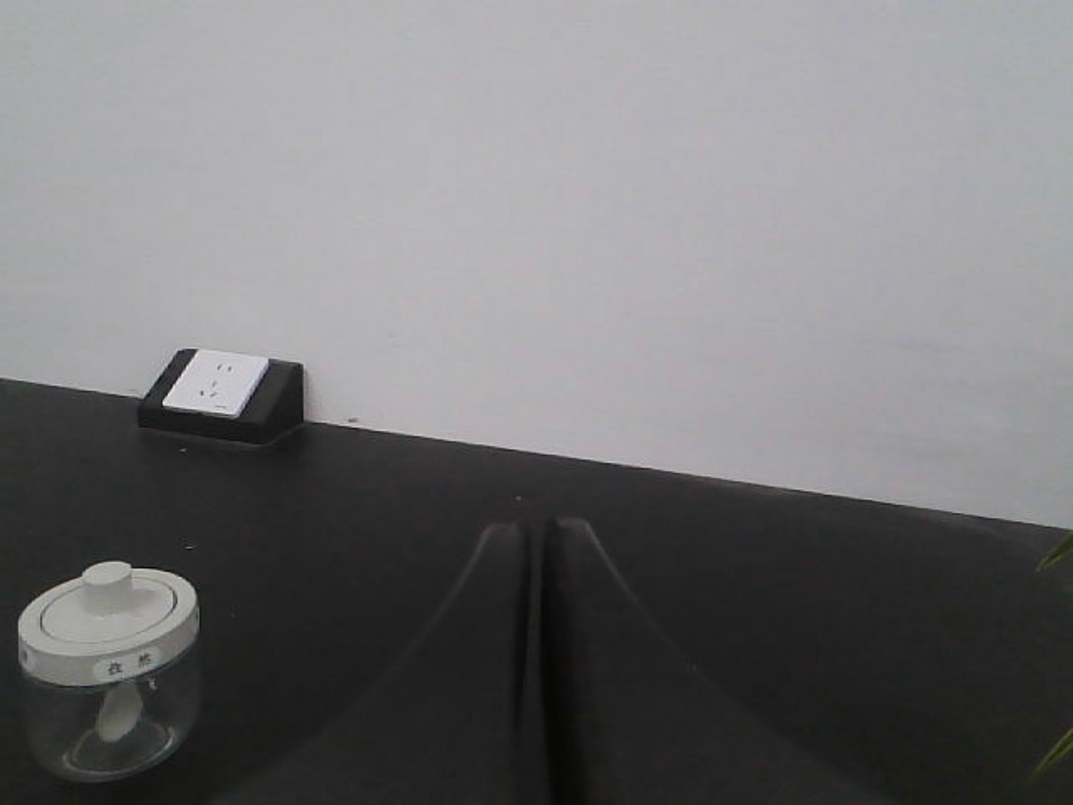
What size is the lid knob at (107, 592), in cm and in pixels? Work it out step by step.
True size ~ 2.6 cm
Opposite edges: (105, 563), (110, 613)
Size in pixels = sqrt((110 - 105)**2 + (613 - 563)**2) = 50 px
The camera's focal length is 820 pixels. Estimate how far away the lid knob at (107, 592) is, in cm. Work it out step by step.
Distance = focal length * true size / size in pixels = 820 * 2.6 / 50 = 42.6 cm
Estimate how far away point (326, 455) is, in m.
0.843
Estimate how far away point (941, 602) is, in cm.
66.5
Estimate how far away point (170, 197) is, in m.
0.895
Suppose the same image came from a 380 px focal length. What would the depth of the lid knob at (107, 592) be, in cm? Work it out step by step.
Distance = focal length * true size / size in pixels = 380 * 2.6 / 50 = 19.8 cm
